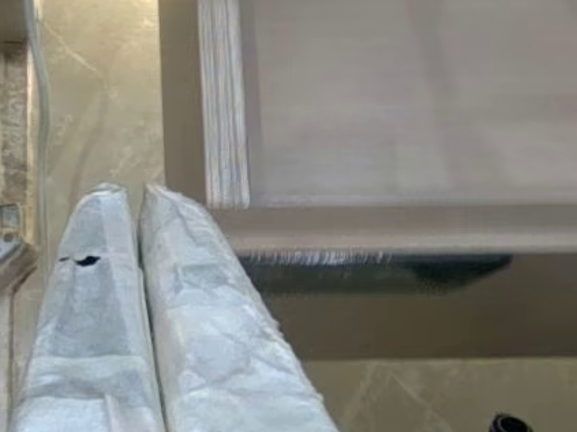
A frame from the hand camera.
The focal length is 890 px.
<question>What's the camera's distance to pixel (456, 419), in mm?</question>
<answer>651 millimetres</answer>
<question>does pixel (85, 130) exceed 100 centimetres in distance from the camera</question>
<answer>no</answer>
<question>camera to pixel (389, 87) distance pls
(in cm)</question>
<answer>47.9 centimetres</answer>
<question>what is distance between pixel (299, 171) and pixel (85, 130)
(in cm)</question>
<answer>28.1 centimetres</answer>
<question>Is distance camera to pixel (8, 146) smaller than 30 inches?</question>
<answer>yes</answer>
